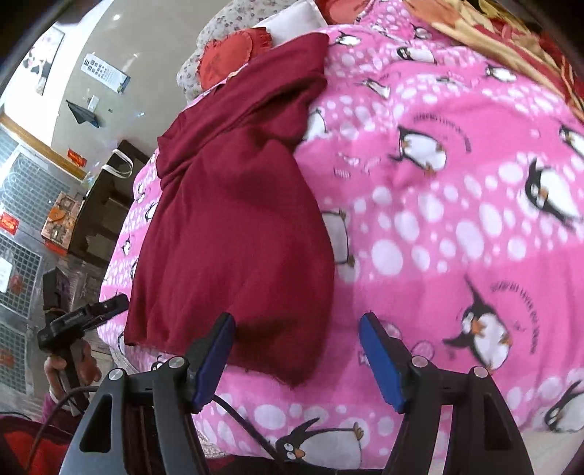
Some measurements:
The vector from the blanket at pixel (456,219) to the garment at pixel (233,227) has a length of 16cm.
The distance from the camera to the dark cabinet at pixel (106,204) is 182cm.
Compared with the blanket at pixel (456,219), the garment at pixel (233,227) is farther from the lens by 6cm.
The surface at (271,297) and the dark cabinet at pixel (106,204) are 276cm apart.
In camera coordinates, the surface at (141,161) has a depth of 153cm.
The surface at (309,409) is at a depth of 11cm.
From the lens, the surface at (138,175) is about 56cm away.
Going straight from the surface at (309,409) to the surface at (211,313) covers 10cm.
